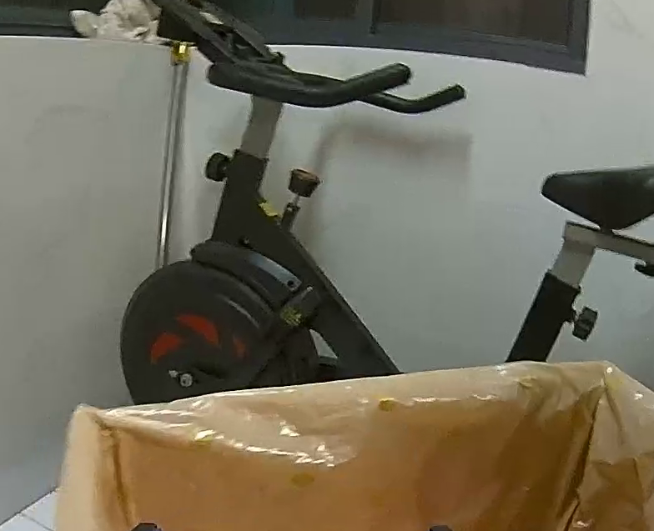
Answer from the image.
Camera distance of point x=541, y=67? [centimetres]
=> Estimated at 114.5 centimetres.
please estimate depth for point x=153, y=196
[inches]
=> It's roughly 55.8 inches from the lens.
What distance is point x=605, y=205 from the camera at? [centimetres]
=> Its depth is about 83.0 centimetres.
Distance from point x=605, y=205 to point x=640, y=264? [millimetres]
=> approx 120 millimetres
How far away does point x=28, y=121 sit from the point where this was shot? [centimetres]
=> About 106.4 centimetres from the camera.
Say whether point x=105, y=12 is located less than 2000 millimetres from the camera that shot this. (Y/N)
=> Y.
